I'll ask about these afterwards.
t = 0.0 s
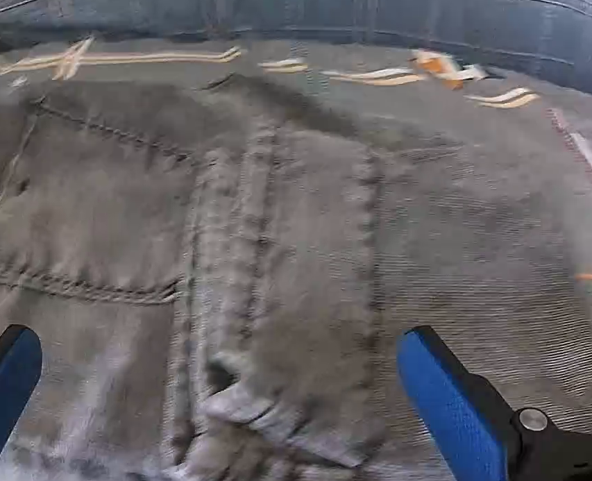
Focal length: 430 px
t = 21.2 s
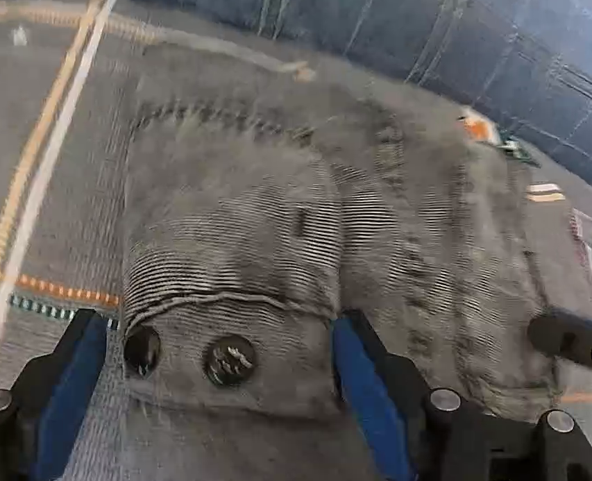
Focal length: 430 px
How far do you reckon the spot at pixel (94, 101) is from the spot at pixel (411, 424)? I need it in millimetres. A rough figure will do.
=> 201 mm.
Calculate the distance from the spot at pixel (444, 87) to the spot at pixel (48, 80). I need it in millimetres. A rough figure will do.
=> 309 mm.
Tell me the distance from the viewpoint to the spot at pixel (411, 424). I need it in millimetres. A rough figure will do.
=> 77 mm.
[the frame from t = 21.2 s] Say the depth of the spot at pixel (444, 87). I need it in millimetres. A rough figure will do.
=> 341 mm.
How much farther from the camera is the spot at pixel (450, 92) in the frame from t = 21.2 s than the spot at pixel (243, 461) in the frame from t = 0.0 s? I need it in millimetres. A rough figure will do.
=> 217 mm.
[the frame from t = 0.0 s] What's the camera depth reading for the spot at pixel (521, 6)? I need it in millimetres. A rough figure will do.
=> 383 mm.
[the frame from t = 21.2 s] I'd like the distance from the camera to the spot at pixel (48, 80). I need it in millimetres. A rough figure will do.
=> 185 mm.
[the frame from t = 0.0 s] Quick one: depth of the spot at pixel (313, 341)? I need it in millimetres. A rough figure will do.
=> 160 mm.
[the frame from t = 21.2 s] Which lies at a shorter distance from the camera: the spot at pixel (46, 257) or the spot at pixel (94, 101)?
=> The spot at pixel (46, 257).
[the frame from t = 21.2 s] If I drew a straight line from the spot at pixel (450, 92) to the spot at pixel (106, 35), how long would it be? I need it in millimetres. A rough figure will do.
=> 285 mm.
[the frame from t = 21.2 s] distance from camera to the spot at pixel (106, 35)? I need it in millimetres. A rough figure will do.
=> 217 mm.
